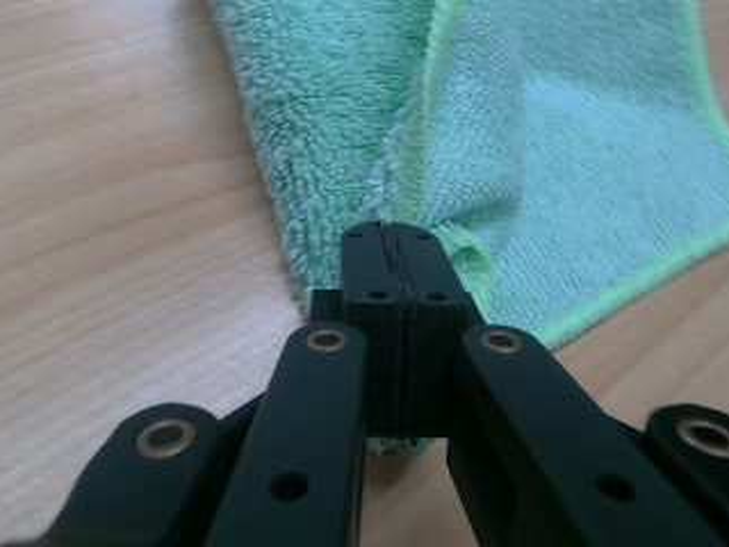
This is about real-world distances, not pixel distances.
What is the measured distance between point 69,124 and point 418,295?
106 millimetres

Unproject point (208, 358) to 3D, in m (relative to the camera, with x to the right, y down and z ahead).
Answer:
(-0.034, 0.019, 0.107)

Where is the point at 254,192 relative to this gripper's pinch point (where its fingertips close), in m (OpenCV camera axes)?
(-0.030, -0.016, 0.016)

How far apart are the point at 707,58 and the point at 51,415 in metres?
0.23

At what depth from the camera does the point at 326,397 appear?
0.206ft

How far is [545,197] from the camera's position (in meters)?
0.13

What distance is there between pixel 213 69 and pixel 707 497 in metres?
0.15

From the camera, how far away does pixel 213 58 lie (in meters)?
0.14

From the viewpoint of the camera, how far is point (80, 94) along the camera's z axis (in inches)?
5.15

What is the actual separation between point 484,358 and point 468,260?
0.04 metres

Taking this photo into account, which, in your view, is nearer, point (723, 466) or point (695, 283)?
point (723, 466)

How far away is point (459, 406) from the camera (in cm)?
8.0

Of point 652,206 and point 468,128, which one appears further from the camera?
point 652,206

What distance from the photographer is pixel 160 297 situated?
0.363ft

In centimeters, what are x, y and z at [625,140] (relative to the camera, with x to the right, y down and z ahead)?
(8.2, -4.2, 15.6)

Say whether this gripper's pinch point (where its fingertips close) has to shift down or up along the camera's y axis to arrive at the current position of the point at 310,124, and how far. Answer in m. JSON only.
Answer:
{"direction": "up", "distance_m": 0.030}

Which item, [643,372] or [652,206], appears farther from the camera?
[652,206]

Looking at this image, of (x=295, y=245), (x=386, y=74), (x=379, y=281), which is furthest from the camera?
(x=386, y=74)

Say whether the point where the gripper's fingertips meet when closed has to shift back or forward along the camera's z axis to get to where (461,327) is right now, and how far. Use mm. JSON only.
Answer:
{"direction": "back", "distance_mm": 28}

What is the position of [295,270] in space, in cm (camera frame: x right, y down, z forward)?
(-1.5, -0.1, 10.8)

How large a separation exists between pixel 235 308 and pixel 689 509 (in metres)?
0.09

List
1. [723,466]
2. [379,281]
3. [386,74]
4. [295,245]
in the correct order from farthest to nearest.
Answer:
1. [386,74]
2. [295,245]
3. [379,281]
4. [723,466]

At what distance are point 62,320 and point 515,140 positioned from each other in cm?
11.9

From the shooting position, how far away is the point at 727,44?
0.617ft

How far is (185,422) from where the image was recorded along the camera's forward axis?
6.2cm

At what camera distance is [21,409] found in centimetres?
9.6

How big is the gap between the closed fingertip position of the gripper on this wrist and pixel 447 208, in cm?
2.0
